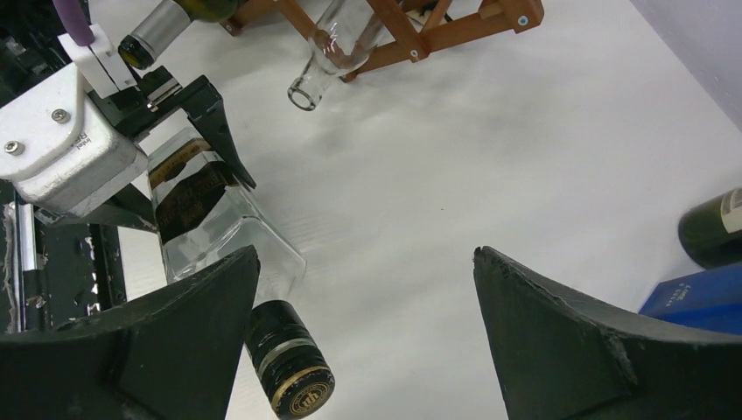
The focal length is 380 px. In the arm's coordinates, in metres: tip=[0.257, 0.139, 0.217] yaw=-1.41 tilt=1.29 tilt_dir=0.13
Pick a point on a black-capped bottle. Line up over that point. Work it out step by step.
Black-capped bottle: pixel (212, 222)
Where the gripper would land: (347, 321)
Offset right in the picture ≈ -0.086 m
Offset up in the picture ≈ 0.038 m
Picture right, in the arm's axes = (cos(yaw), sin(yaw)) = (cos(-1.41), sin(-1.41)) = (0.160, -0.987)
Picture up, in the arm's axes = (-sin(yaw), cos(yaw)) = (0.987, 0.160)
Move = offset right × picture right + offset up × picture up = -0.086 × (0.160, -0.987) + 0.038 × (0.987, 0.160) = (0.024, 0.091) m
Goal = tip + move = (0.257, 0.139) + (0.024, 0.091) = (0.281, 0.230) m
Distance to move = √(0.024² + 0.091²) = 0.094 m
Lined up before the move (within 0.02 m)? 0.094 ≥ 0.02, so no
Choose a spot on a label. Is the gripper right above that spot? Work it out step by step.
Label: pixel (732, 197)
Where the gripper would land: (347, 321)
Offset right in the picture ≈ 0.352 m
Offset up in the picture ≈ 0.105 m
Picture right, in the arm's axes = (cos(yaw), sin(yaw)) = (cos(-1.41), sin(-1.41)) = (0.160, -0.987)
Picture up, in the arm's axes = (-sin(yaw), cos(yaw)) = (0.987, 0.160)
Move = offset right × picture right + offset up × picture up = 0.352 × (0.160, -0.987) + 0.105 × (0.987, 0.160) = (0.160, -0.331) m
Goal = tip + move = (0.257, 0.139) + (0.160, -0.331) = (0.417, -0.192) m
Distance to move = √(0.160² + (-0.331)²) = 0.368 m
Lined up (within 0.02 m)? 0.368 ≥ 0.02, so no
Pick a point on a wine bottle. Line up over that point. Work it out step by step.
Wine bottle: pixel (710, 227)
Where the gripper would land: (347, 321)
Offset right in the picture ≈ 0.346 m
Offset up in the picture ≈ 0.085 m
Picture right, in the arm's axes = (cos(yaw), sin(yaw)) = (cos(-1.41), sin(-1.41)) = (0.160, -0.987)
Picture up, in the arm's axes = (-sin(yaw), cos(yaw)) = (0.987, 0.160)
Move = offset right × picture right + offset up × picture up = 0.346 × (0.160, -0.987) + 0.085 × (0.987, 0.160) = (0.139, -0.328) m
Goal = tip + move = (0.257, 0.139) + (0.139, -0.328) = (0.396, -0.189) m
Distance to move = √(0.139² + (-0.328)²) = 0.356 m
Lined up before the move (within 0.02 m)? 0.356 ≥ 0.02, so no
